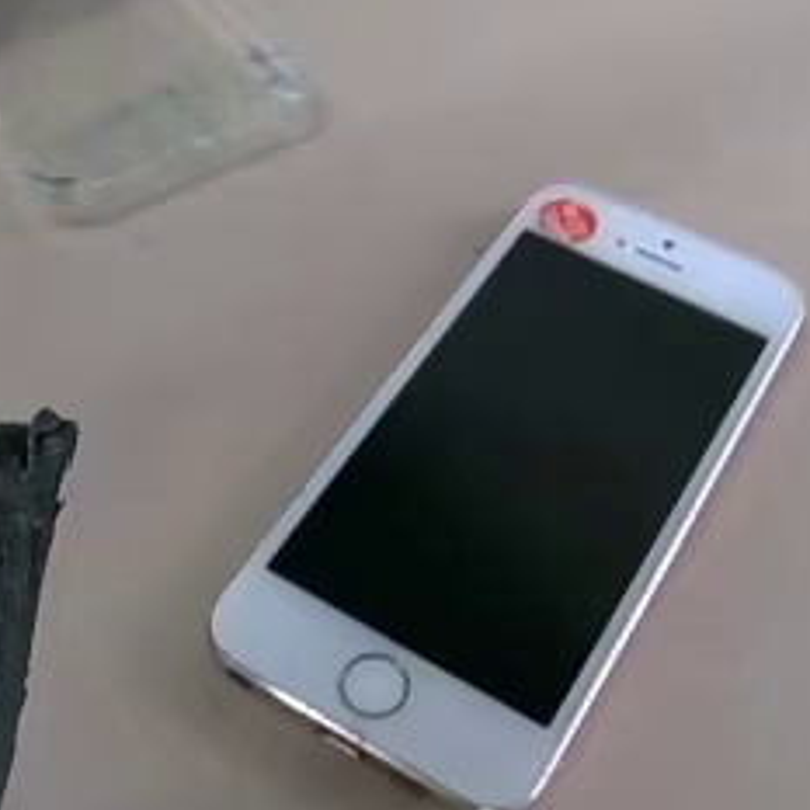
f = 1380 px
How wide do my fingers need to spread to hold the phone in centimeters? 5.6 cm.
Estimate depth: the phone. Use centimeters. 22.2 cm.
